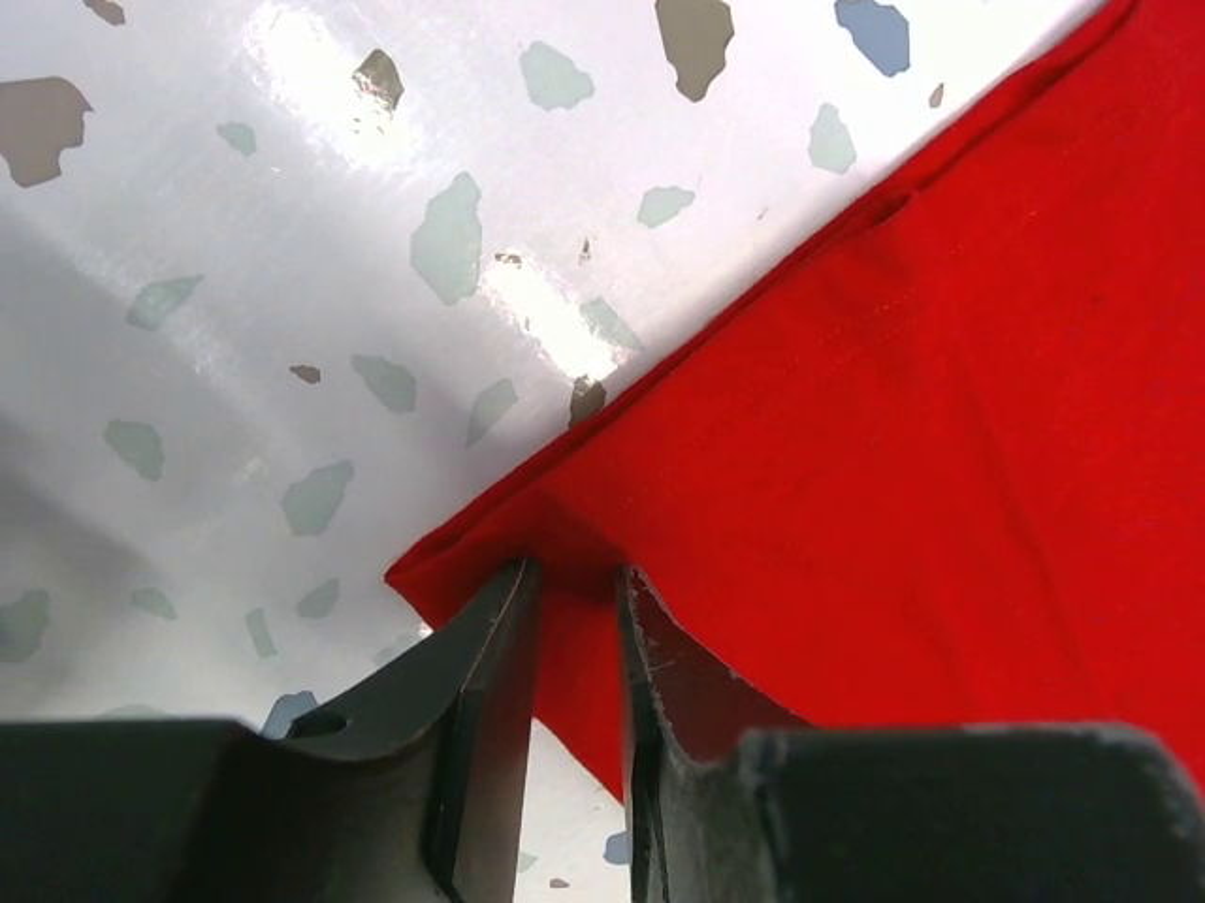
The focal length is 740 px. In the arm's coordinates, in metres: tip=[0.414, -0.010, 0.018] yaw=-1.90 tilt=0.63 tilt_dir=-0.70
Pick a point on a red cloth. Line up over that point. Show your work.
Red cloth: at (910, 488)
Where the gripper would land: (567, 565)
Gap right in the picture ≈ 0.083 m
Gap up in the picture ≈ 0.010 m
Picture right, in the arm's axes = (cos(yaw), sin(yaw)) = (cos(-1.90), sin(-1.90)) = (-0.323, -0.946)
Picture up, in the arm's axes = (-sin(yaw), cos(yaw)) = (0.946, -0.323)
Move = gap right × picture right + gap up × picture up = 0.083 × (-0.323, -0.946) + 0.010 × (0.946, -0.323) = (-0.017, -0.082) m
Goal = tip + move = (0.414, -0.010) + (-0.017, -0.082) = (0.397, -0.092) m
Length of the move = √((-0.017)² + (-0.082)²) = 0.084 m
Already lined up (within 0.02 m)? 0.084 ≥ 0.02, so no
